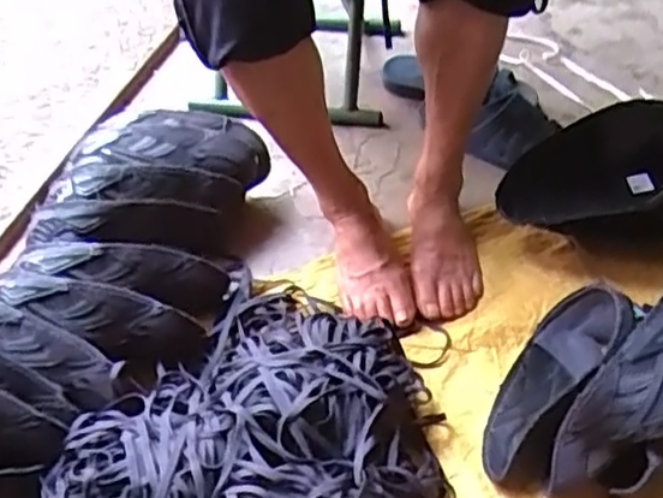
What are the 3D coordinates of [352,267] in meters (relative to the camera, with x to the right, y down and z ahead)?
(0.026, 0.023, 0.950)

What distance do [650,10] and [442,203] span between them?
2.306 feet

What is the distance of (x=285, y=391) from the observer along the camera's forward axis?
2.465ft

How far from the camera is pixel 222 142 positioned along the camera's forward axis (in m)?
1.008

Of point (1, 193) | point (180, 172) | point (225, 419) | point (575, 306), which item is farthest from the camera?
point (1, 193)

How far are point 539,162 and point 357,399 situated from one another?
1.284 feet

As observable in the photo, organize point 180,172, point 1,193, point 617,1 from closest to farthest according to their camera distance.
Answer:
1. point 180,172
2. point 1,193
3. point 617,1

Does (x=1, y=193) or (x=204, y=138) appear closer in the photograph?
(x=204, y=138)

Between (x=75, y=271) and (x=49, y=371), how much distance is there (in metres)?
0.107

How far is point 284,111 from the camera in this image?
2.869 ft

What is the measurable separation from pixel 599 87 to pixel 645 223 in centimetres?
42.0

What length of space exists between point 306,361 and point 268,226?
1.062 ft

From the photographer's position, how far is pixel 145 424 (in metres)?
0.775

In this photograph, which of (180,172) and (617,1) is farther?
(617,1)

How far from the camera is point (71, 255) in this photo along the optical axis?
2.817ft

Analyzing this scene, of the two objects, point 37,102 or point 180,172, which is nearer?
point 180,172

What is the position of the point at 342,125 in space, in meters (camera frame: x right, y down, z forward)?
(0.017, -0.185, 1.172)

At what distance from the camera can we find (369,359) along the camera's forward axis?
788 millimetres

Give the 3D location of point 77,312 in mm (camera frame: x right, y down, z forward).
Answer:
(-265, 66, 830)

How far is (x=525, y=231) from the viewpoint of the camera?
3.282 feet

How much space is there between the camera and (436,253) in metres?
0.948

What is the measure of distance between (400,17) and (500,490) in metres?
0.831

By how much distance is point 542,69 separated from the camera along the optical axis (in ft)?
4.198
